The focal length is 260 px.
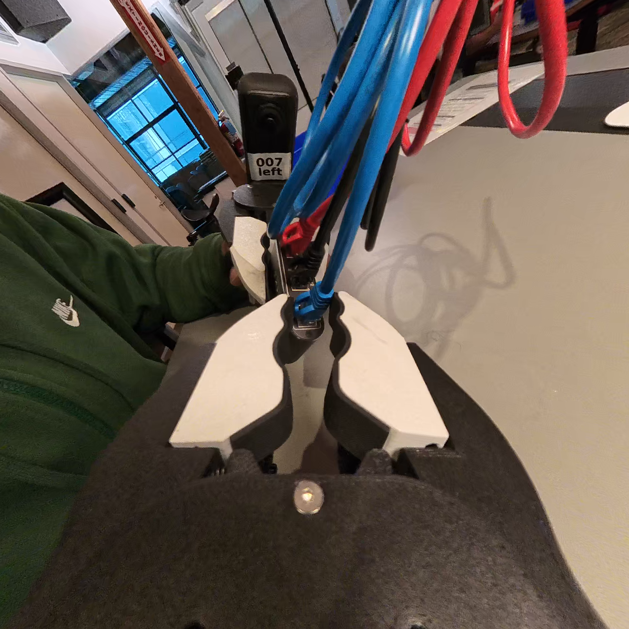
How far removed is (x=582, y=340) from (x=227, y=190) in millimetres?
4026

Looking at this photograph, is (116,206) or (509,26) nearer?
(509,26)

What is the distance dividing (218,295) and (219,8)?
6.478 meters

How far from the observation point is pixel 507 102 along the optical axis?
16.9cm

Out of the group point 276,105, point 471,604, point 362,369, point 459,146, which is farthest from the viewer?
point 459,146

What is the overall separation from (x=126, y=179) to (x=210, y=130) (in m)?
1.567

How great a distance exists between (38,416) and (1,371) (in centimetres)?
4.1

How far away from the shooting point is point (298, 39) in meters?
4.521

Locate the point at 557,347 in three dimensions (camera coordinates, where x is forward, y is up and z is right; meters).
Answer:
(0.154, -0.019, 0.142)

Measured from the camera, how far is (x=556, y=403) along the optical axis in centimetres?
13.7

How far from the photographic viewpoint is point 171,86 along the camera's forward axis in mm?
2286

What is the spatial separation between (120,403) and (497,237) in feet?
1.314

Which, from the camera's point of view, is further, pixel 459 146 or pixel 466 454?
pixel 459 146

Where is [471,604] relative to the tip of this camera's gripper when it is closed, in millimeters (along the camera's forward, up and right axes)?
(-106, -51, 24)

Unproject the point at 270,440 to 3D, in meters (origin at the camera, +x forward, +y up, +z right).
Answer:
(0.072, -0.034, -0.012)

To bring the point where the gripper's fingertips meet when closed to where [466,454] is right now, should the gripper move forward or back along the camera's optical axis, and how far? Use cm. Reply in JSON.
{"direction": "back", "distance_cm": 8.4}

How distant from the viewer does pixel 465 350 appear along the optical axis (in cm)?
18.0

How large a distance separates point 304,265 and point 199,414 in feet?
0.310

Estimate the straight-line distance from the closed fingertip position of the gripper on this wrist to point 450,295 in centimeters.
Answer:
13.6

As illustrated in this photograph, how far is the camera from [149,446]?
0.204 ft

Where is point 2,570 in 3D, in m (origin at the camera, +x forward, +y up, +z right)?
(0.164, -0.159, -0.193)

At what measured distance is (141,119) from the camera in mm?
4355

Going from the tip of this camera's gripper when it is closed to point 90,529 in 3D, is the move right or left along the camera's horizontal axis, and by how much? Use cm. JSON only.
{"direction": "left", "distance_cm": 4.0}

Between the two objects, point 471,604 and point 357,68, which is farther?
point 357,68

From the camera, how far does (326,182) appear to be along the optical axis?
10.0cm

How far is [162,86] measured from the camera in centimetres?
426.8

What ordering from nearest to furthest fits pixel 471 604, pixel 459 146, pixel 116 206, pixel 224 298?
pixel 471 604
pixel 224 298
pixel 459 146
pixel 116 206
